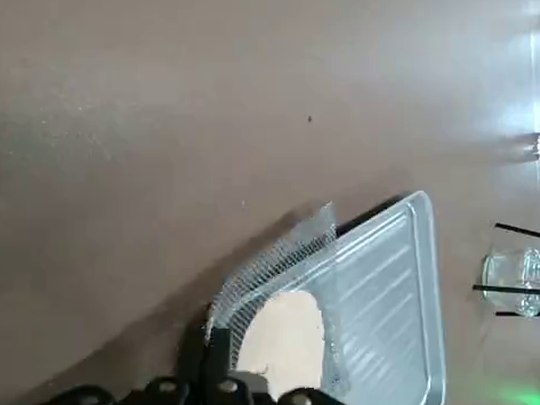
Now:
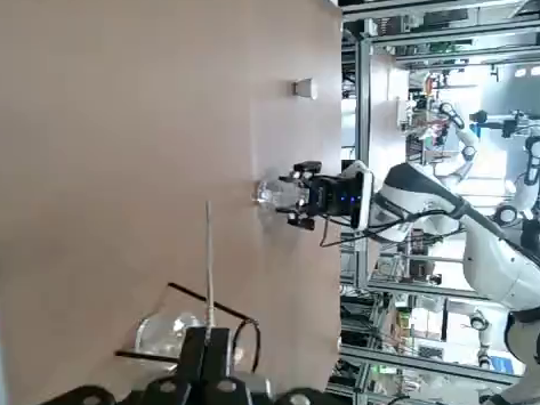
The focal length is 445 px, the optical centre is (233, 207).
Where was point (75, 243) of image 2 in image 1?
[452, 178]
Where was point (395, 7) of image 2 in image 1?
out of view
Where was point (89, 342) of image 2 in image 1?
[461, 274]
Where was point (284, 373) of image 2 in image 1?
out of view
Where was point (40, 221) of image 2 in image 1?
[437, 156]
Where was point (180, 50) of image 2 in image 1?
out of view
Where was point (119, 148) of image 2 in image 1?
[468, 88]
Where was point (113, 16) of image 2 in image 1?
out of view
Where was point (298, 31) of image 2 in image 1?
out of view
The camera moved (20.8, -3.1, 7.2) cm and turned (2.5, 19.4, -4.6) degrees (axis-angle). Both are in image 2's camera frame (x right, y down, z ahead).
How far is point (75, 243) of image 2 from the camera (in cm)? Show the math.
Match in image 1: (452, 178)
Lens distortion: small
With the camera's turn undone = (452, 178) rotated by (-2.5, -19.4, 4.6) degrees = (287, 210)
Disparity in x = 287 - 75 = 212 px
Pixels from centre = 287 - 233 = 54 px
Depth = (focal length × move right - pixels from centre × move ahead) / disparity = (445 × 20.8 - 54 × 7.2) / 212 = (9256 - 388.8) / 212 = 8867.2 / 212 = 41.8 cm
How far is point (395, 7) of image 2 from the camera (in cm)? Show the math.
Match in image 1: out of view, so can't triangulate
Depth ≈ 130.6 cm
